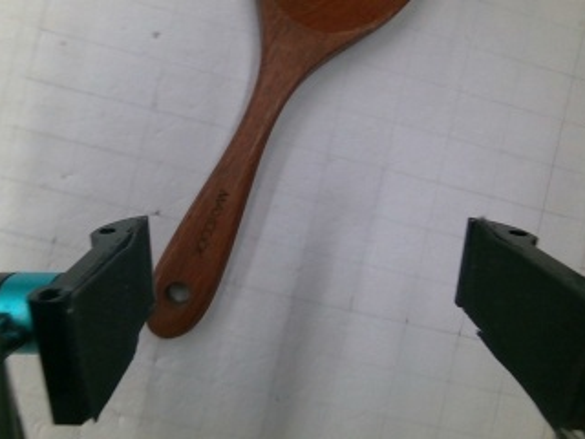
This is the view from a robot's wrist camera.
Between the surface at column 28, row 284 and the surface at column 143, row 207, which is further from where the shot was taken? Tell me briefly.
The surface at column 143, row 207 is more distant.
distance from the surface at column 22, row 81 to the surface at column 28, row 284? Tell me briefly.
About 4.3 inches apart.
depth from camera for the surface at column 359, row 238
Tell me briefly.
About 6.4 inches.
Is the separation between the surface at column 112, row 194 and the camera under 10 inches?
yep
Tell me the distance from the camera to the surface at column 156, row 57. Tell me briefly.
5.9 inches, roughly.
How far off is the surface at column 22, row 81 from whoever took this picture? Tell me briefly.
About 5.7 inches from the camera.
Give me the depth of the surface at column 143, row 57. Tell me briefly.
Estimated at 5.9 inches.
